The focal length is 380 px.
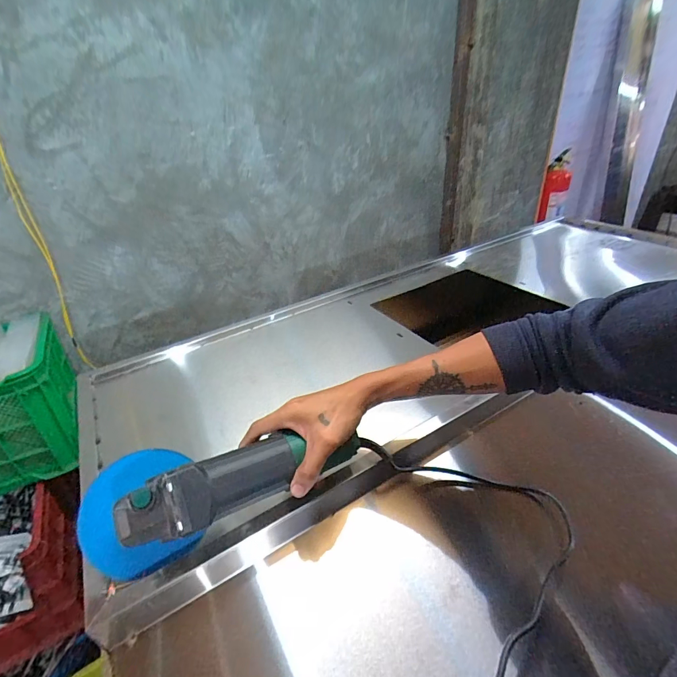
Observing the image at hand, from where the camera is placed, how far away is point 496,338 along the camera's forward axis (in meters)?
0.427

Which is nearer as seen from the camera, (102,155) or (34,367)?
(34,367)

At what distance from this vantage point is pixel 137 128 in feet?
3.326

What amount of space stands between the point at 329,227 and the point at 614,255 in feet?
2.971

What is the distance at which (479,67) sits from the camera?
1.367 metres

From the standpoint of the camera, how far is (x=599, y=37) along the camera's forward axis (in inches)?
68.95

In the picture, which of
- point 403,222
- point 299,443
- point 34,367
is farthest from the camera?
point 403,222

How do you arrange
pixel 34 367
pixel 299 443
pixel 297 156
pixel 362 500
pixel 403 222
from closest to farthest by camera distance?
pixel 299 443
pixel 362 500
pixel 34 367
pixel 297 156
pixel 403 222

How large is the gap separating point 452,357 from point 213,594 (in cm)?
37.6

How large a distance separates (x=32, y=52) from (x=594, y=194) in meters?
2.398

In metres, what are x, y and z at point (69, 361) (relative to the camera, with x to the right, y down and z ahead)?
(-0.746, 0.063, 1.041)

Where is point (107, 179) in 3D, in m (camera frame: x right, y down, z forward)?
(-0.629, -0.432, 1.023)

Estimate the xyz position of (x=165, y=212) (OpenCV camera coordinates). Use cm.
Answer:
(-51.8, -37.7, 112.5)

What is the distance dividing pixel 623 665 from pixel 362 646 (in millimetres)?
288

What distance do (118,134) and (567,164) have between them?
195.0cm

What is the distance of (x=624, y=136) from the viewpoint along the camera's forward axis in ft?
6.765

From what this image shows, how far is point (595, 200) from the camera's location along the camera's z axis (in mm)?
2050

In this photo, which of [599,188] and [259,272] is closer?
[259,272]

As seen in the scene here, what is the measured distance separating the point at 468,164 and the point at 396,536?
1520mm

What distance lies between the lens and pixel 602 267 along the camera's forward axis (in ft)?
3.399

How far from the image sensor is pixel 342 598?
0.428 meters

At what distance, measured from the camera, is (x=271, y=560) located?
444 mm

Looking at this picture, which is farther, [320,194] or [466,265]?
[320,194]
